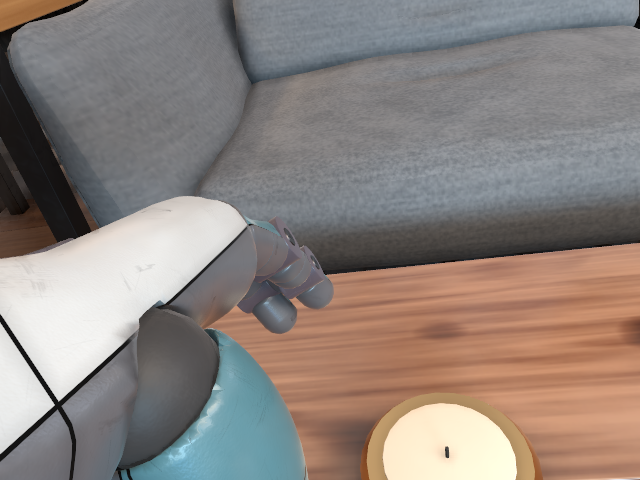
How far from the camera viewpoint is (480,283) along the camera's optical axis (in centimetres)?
51.2

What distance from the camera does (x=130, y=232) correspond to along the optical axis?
0.11m

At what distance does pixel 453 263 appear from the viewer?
1.790 feet

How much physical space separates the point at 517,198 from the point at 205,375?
682 mm

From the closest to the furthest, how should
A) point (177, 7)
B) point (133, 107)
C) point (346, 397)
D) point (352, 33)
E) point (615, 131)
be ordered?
point (346, 397) < point (615, 131) < point (133, 107) < point (177, 7) < point (352, 33)

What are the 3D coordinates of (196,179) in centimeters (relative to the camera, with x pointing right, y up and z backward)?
(-19.9, 9.8, -81.9)

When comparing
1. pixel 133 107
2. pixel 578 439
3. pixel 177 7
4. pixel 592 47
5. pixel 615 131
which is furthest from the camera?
pixel 177 7

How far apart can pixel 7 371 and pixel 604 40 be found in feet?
3.84

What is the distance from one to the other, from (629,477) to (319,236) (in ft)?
1.63

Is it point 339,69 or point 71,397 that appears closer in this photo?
point 71,397

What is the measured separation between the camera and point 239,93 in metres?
1.08

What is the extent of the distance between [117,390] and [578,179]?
0.73 m

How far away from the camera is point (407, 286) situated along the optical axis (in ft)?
1.73

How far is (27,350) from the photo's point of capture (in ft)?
0.24

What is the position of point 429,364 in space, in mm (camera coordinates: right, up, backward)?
(94, -107, -437)

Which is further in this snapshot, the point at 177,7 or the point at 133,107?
the point at 177,7

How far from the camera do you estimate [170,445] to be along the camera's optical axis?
91 mm

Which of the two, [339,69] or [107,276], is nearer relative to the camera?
[107,276]

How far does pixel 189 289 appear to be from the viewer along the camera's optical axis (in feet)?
0.36

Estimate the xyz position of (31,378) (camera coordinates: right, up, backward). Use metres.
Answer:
(-0.041, -0.019, -0.071)

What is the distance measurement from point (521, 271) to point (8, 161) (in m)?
1.96

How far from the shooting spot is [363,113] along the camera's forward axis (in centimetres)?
86.5

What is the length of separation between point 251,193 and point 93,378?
685mm
